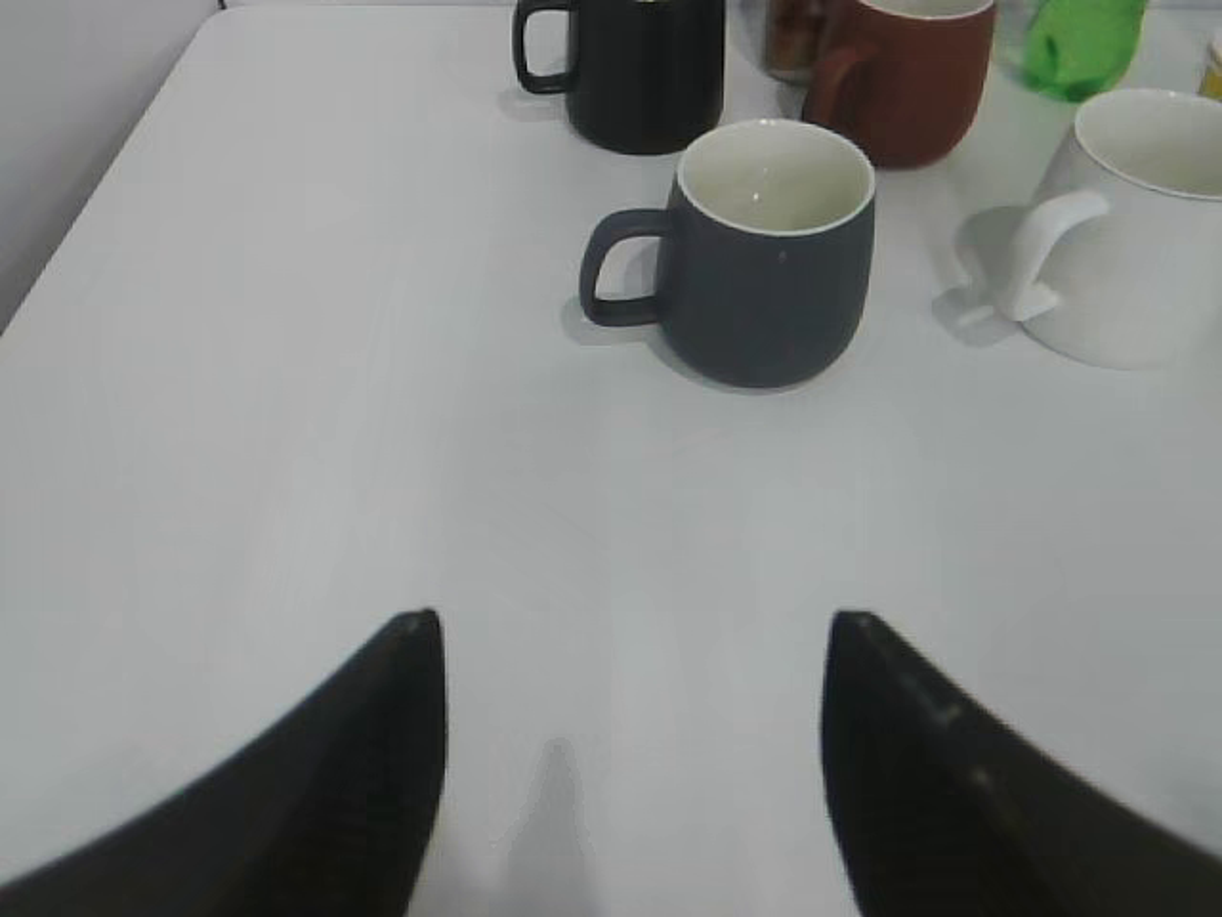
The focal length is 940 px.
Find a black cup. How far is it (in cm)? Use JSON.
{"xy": [764, 256], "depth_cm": 35.0}
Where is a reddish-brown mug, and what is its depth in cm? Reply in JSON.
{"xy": [915, 79], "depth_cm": 46.8}
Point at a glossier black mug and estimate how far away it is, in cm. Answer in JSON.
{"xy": [631, 75], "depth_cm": 49.0}
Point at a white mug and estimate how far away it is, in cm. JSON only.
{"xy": [1138, 230], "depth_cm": 36.4}
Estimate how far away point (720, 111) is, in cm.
53.6
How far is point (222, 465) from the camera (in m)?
0.371
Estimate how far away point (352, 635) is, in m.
0.320
